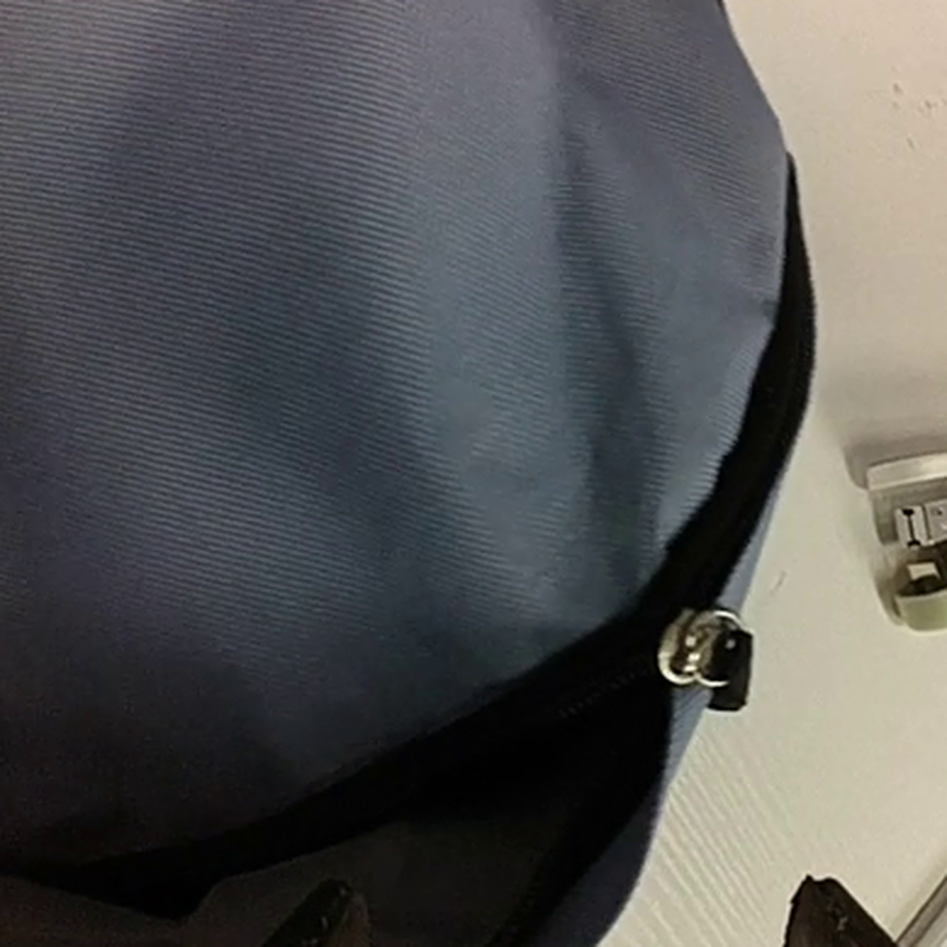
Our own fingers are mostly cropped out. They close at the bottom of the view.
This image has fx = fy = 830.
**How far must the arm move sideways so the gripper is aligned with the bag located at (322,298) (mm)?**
42 millimetres to the left

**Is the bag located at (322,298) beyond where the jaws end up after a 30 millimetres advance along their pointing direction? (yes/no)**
yes

